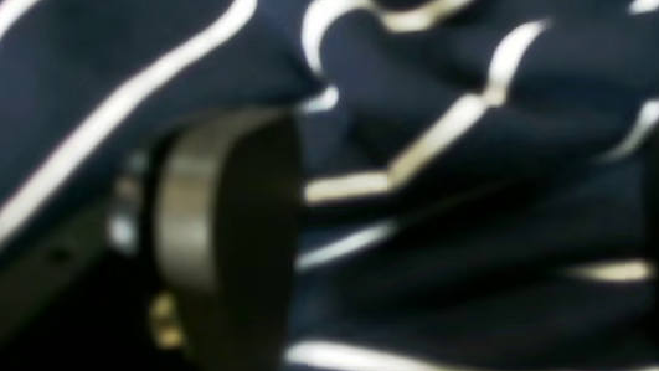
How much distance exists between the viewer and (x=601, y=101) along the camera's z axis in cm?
9.7

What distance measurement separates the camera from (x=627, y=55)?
0.095 m

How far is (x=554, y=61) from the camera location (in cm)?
9.9

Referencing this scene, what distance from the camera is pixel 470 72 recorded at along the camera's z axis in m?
0.106
